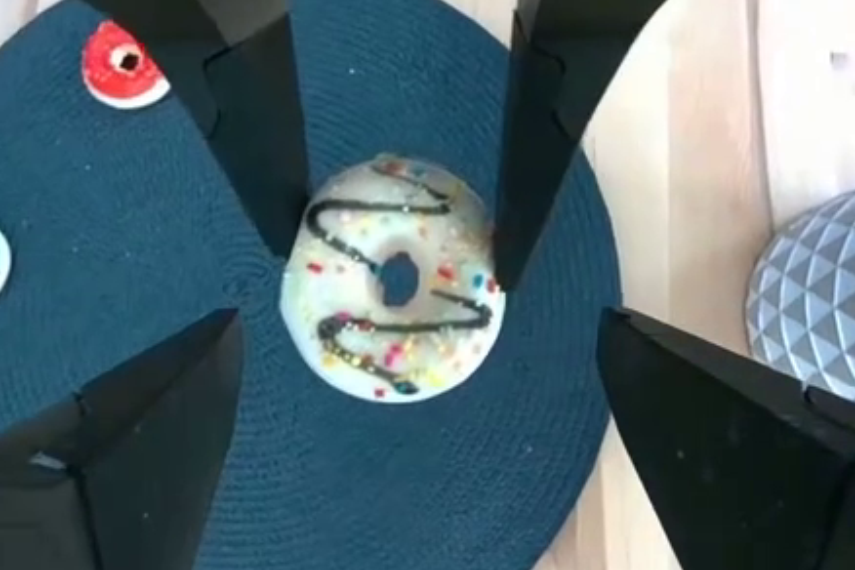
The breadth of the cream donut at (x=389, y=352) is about 44mm.
